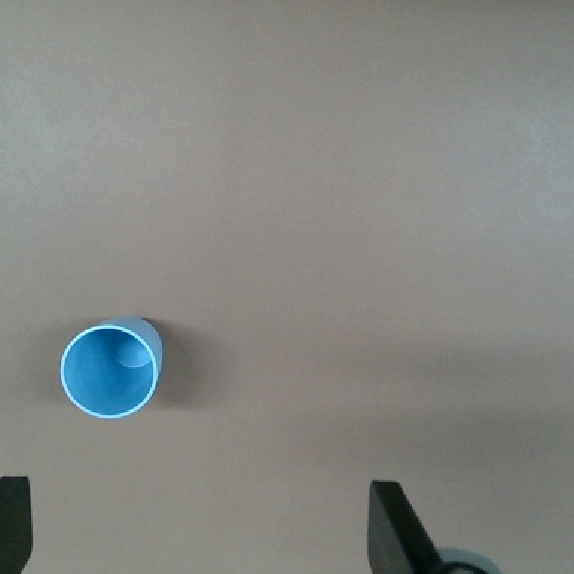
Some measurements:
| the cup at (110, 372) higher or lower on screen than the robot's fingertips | higher |
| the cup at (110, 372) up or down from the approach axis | down |
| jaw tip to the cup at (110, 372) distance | 39.6 cm |
